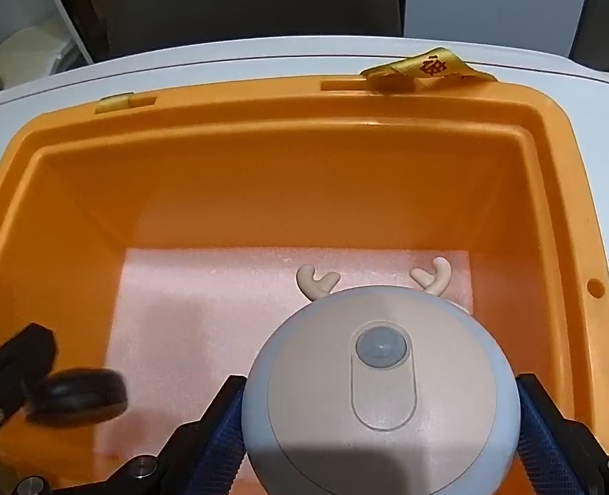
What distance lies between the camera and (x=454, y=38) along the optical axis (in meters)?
0.772

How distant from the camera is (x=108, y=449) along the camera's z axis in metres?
0.252

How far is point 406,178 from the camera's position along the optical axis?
0.678 ft

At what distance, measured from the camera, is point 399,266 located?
27.4 centimetres

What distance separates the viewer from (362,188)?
0.219m

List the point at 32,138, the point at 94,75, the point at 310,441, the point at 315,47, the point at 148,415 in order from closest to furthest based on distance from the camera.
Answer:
the point at 310,441 < the point at 32,138 < the point at 148,415 < the point at 315,47 < the point at 94,75

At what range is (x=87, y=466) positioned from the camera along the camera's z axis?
9.21 inches

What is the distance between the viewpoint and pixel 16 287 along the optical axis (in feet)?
0.651

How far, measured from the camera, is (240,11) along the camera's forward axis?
46.2cm

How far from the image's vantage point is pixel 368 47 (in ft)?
1.324

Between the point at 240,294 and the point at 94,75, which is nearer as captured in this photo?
the point at 240,294

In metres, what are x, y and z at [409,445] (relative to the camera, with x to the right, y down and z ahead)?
(0.021, 0.041, 0.079)

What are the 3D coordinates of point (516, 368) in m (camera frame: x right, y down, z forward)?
(0.092, 0.053, 0.163)

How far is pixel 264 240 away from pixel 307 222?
0.040 metres

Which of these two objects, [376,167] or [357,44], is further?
[357,44]

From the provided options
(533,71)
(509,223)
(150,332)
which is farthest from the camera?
(533,71)

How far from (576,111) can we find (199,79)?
38.6 centimetres

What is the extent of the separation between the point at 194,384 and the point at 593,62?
1.620 feet

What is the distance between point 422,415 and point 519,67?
0.408 m

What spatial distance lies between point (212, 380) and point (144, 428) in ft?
0.205

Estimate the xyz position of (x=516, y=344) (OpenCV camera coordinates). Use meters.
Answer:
(0.092, 0.042, 0.164)

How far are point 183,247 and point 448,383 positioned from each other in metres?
0.250

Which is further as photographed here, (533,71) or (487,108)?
(533,71)
